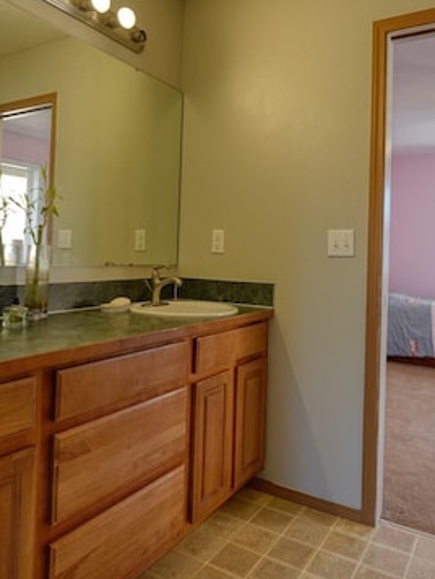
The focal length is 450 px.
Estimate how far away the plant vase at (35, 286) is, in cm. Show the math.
Endpoints: (39, 245), (35, 318)
True size ~ 25.6 cm
Size in the image = sqrt((39 - 35)**2 + (318 - 245)**2) = 73 px
Depth = focal length * true size / size in the image = 450 * 25.6 / 73 = 157.8 cm
